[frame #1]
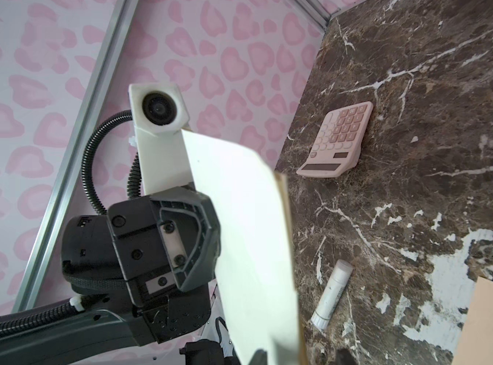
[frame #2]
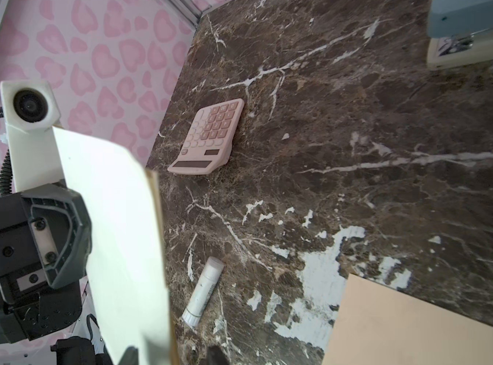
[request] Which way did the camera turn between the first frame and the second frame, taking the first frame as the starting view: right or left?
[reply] Right.
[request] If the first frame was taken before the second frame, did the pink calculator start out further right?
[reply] Yes.
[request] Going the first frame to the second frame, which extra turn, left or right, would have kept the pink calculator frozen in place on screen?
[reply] Left.
